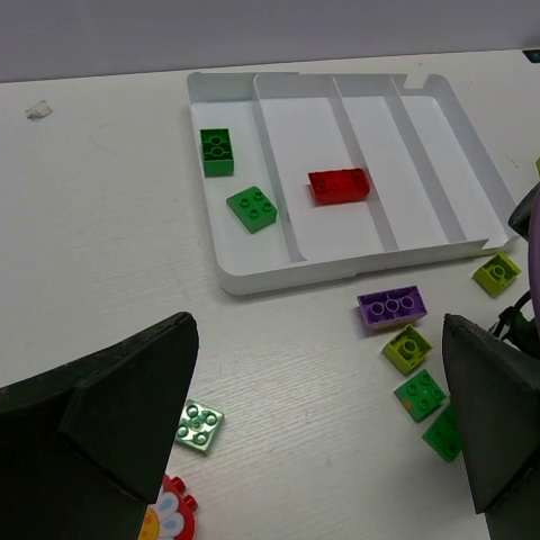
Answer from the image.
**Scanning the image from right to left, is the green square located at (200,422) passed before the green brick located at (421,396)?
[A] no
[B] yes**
A

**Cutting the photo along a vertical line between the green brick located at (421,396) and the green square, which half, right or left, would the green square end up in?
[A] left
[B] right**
A

